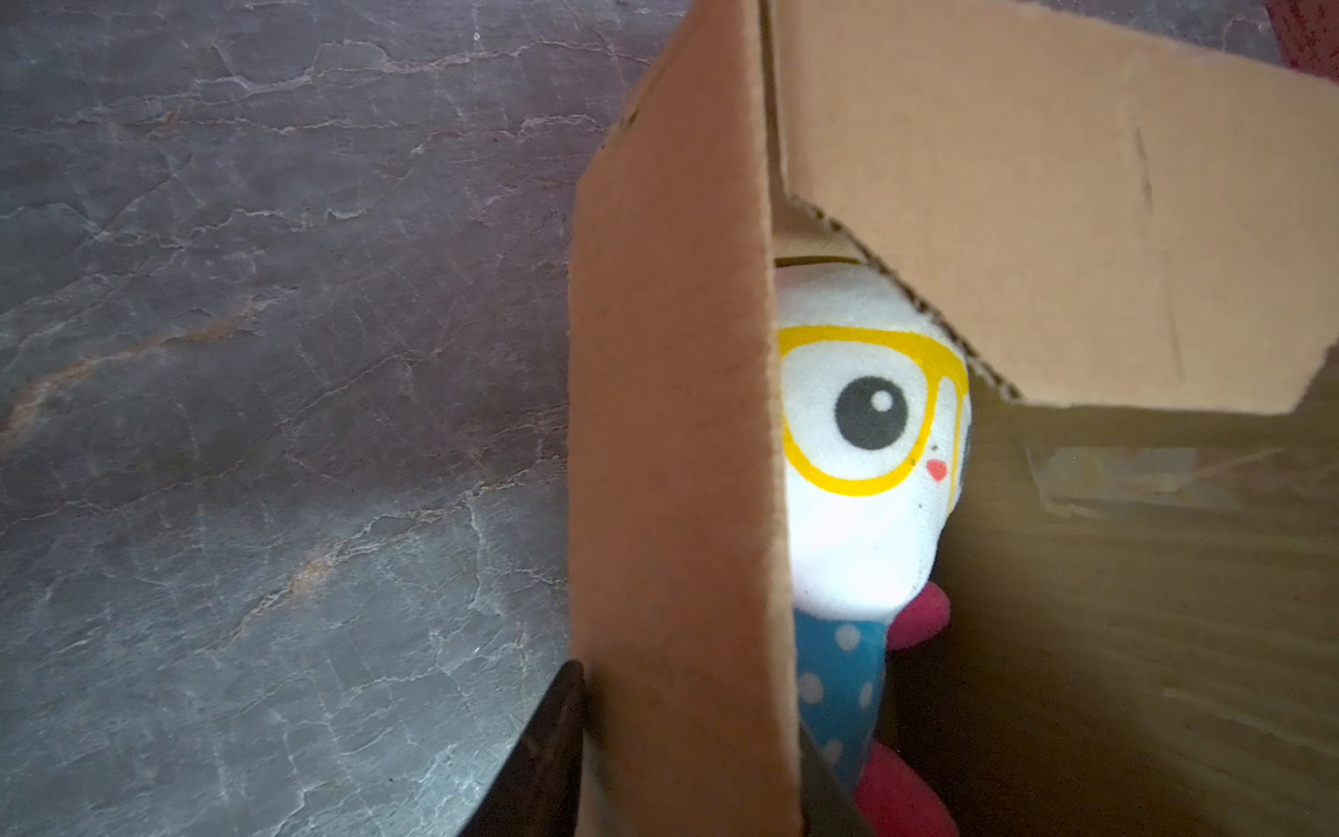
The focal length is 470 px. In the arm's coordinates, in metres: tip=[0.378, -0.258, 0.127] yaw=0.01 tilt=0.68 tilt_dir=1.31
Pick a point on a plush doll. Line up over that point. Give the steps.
Plush doll: at (876, 428)
Going straight down, the gripper lands at: (602, 592)
Gap right in the picture ≈ 0.065 m
Gap up in the picture ≈ 0.053 m
Picture right, in the arm's axes = (cos(yaw), sin(yaw)) = (cos(0.01), sin(0.01)) = (1.000, 0.010)
Picture up, in the arm's axes = (-sin(yaw), cos(yaw)) = (-0.010, 1.000)
Move = gap right * picture right + gap up * picture up = 0.065 * (1.000, 0.010) + 0.053 * (-0.010, 1.000) = (0.064, 0.054) m
New position = tip + move = (0.378, -0.258) + (0.064, 0.054) = (0.442, -0.204) m
Length of the move = sqrt(0.064^2 + 0.054^2) = 0.084 m
Lined up before the move (within 0.02 m)? 0.084 >= 0.02, so no
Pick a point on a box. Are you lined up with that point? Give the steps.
Box: at (1085, 178)
Going straight down, the gripper lands at: (602, 592)
Gap right in the picture ≈ 0.057 m
Gap up in the picture ≈ 0.079 m
Picture right, in the arm's axes = (cos(yaw), sin(yaw)) = (cos(0.01), sin(0.01)) = (1.000, 0.010)
Picture up, in the arm's axes = (-sin(yaw), cos(yaw)) = (-0.010, 1.000)
Move = gap right * picture right + gap up * picture up = 0.057 * (1.000, 0.010) + 0.079 * (-0.010, 1.000) = (0.056, 0.080) m
New position = tip + move = (0.378, -0.258) + (0.056, 0.080) = (0.434, -0.178) m
Length of the move = sqrt(0.056^2 + 0.080^2) = 0.098 m
Lined up (within 0.02 m)? 0.098 >= 0.02, so no
